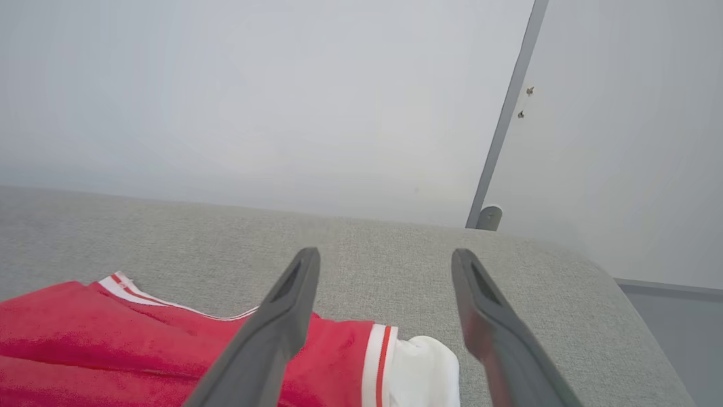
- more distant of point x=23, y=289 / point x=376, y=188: point x=376, y=188
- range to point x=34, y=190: 16.8 inches
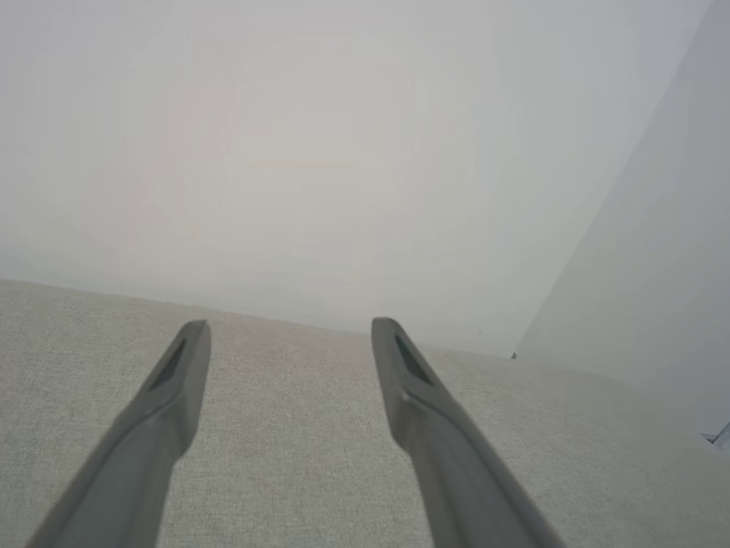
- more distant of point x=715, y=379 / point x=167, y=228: point x=715, y=379
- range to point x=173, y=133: 20.0 inches
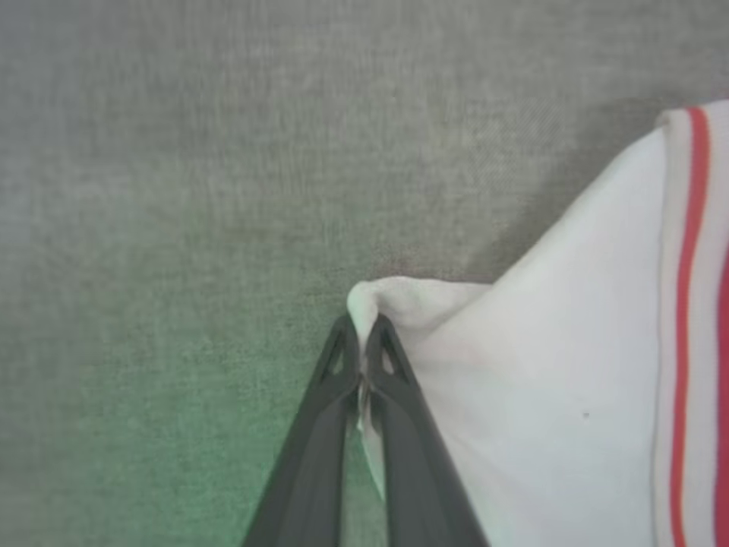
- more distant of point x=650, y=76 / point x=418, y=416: point x=650, y=76
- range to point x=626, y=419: 4.1 inches
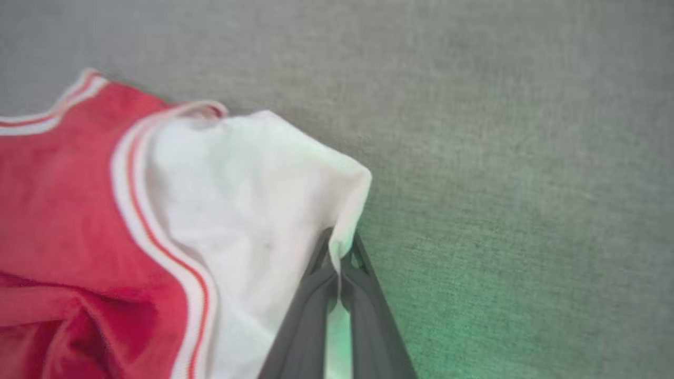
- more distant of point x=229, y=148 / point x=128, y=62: point x=128, y=62
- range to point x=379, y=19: 4.9 inches
